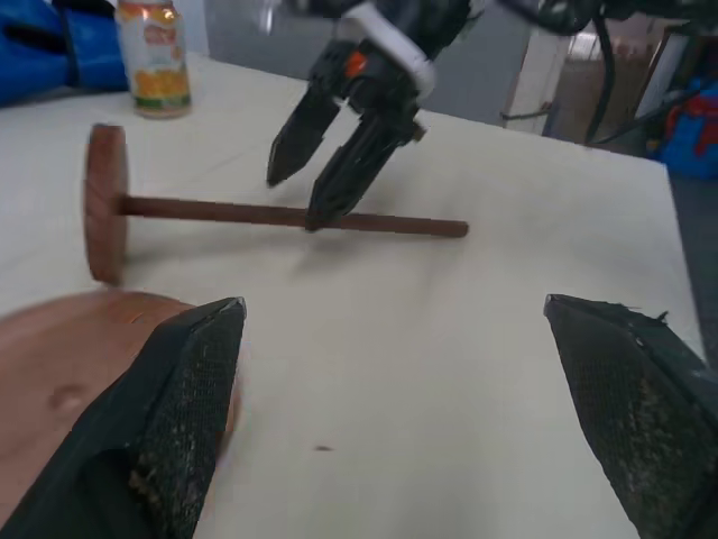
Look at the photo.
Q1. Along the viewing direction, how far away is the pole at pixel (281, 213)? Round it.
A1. 27 cm

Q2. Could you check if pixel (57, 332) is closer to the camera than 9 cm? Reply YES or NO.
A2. NO

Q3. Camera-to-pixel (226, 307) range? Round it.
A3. 9 cm

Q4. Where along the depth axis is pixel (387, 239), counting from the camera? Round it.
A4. 32 cm

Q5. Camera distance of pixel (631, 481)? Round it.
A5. 7 cm

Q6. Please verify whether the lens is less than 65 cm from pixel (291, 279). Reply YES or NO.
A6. YES

